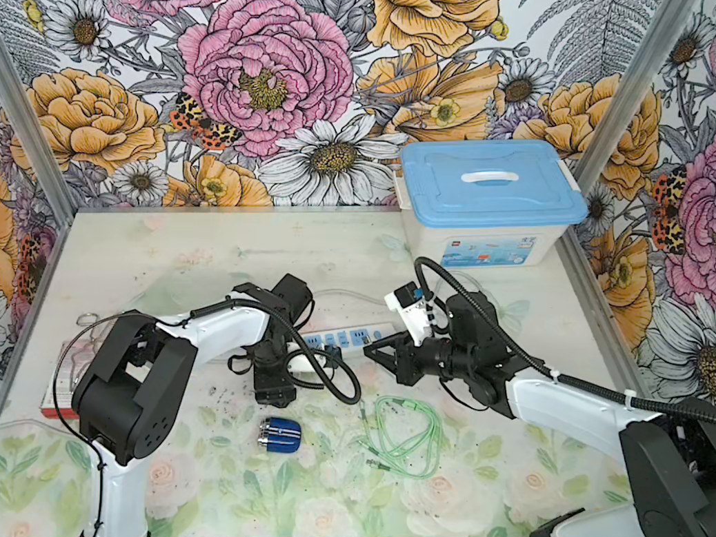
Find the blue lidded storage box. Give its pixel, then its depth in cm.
(463, 203), 101.6 cm
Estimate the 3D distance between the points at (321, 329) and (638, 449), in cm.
62.8
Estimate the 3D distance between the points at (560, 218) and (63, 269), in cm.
102.2
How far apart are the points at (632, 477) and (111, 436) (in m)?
0.491
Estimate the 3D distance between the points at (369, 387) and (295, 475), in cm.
20.5
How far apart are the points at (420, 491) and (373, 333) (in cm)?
28.3
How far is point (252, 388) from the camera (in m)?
0.947
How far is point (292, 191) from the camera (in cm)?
125.2
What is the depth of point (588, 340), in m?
1.020
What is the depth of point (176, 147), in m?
1.158
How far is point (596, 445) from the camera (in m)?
0.539
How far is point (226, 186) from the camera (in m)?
1.242
